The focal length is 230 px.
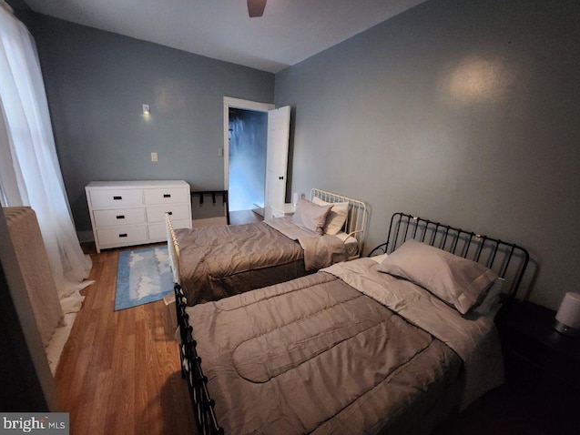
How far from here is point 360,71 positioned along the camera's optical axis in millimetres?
2540

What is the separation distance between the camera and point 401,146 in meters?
2.24

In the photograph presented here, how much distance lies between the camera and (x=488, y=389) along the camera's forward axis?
132 centimetres

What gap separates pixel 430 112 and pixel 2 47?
338 centimetres

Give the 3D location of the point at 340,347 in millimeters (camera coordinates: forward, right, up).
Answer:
(1148, 252, -642)

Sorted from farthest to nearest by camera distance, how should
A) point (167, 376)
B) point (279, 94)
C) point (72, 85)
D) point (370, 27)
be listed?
1. point (279, 94)
2. point (72, 85)
3. point (370, 27)
4. point (167, 376)

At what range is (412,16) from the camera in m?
2.03

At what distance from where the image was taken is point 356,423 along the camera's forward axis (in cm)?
83

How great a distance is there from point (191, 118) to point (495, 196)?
3.81 meters

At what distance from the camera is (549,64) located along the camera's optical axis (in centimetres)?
140

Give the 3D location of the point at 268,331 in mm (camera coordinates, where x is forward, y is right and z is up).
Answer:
(1219, -116, -601)

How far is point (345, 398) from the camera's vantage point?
91cm

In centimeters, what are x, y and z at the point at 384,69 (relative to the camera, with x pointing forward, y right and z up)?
(231, 94, 147)

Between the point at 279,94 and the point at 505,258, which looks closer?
the point at 505,258

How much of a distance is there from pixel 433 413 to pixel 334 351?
1.78 feet

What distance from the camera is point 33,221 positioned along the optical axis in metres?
1.65

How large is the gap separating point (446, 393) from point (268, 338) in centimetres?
92

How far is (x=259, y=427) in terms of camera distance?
793 millimetres

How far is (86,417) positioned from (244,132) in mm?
5577

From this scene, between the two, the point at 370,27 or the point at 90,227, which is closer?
the point at 370,27

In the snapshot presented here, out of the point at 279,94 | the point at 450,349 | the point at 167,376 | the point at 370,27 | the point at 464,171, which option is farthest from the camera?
the point at 279,94

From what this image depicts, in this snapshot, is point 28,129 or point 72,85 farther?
point 72,85

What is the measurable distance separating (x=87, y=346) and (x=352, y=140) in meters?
3.08
